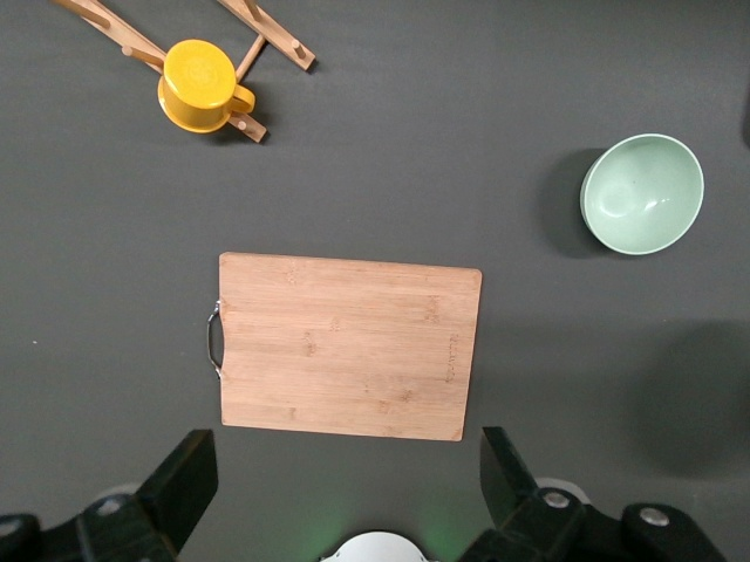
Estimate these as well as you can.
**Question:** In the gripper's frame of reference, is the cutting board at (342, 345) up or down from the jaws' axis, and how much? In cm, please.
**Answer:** down: 5.5

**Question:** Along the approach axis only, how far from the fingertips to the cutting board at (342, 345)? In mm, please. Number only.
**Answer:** 431

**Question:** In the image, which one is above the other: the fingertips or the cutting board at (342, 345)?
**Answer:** the cutting board at (342, 345)

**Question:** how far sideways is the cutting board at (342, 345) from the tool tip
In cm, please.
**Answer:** left: 3.8

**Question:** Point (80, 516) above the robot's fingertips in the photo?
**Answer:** no

